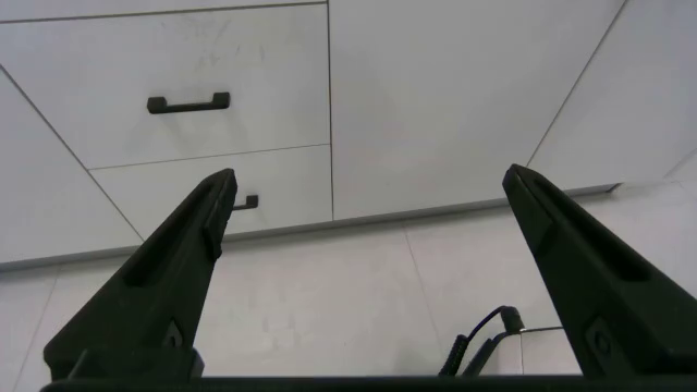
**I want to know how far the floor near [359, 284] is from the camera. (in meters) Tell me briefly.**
That's 0.762 metres.

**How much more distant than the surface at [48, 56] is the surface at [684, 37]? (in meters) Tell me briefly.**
0.106 metres more distance.

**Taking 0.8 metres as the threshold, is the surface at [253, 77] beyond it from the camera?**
no

